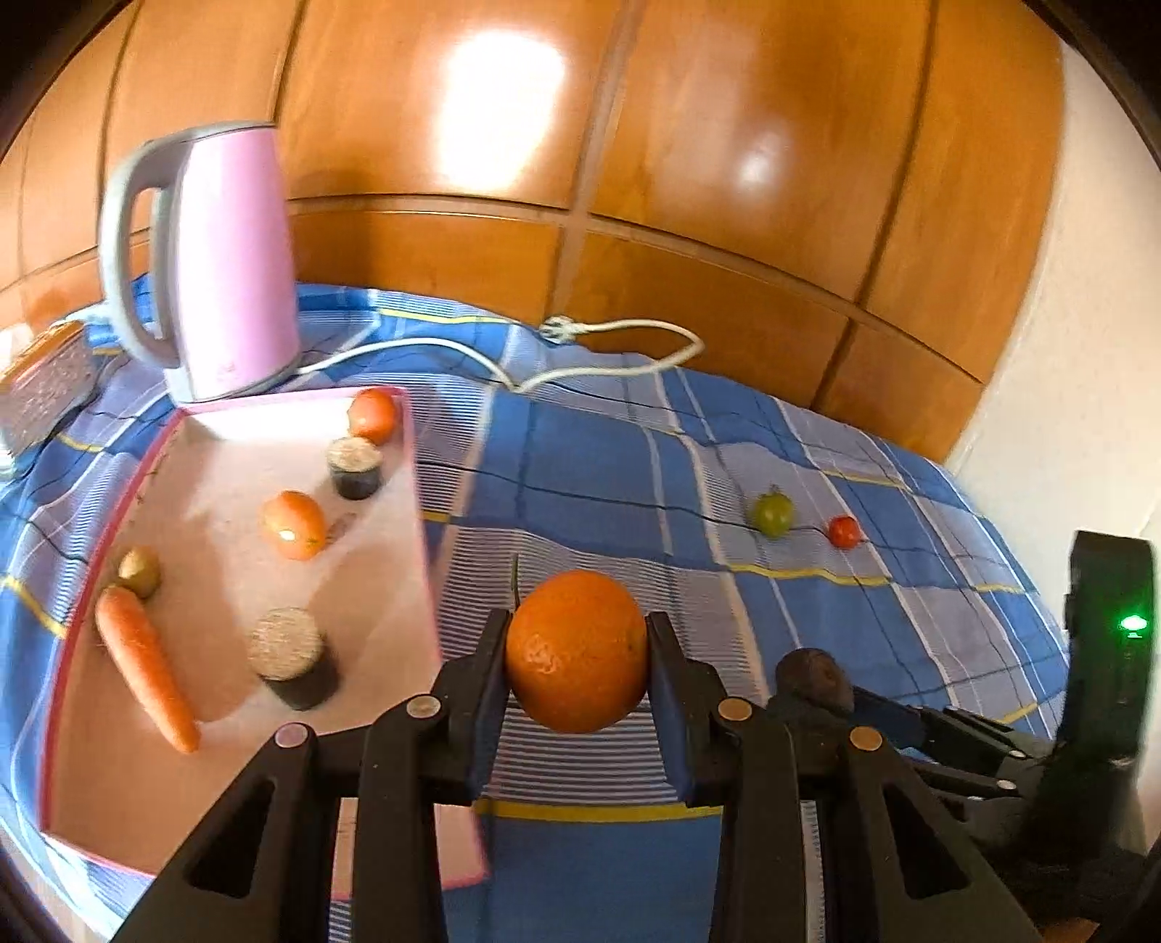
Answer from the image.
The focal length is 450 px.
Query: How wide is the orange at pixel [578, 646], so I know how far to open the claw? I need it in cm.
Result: Roughly 3.4 cm
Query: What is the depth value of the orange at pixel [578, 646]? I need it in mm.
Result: Roughly 95 mm
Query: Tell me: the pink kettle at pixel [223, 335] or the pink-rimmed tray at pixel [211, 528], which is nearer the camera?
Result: The pink-rimmed tray
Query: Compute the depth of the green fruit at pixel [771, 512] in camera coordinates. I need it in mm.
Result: Roughly 305 mm
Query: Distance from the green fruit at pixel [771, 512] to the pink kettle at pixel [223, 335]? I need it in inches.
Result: Roughly 17.5 in
